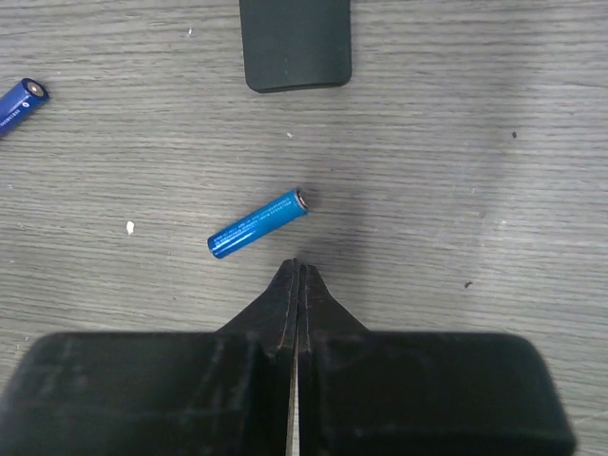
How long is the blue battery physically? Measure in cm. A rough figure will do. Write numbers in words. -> four centimetres
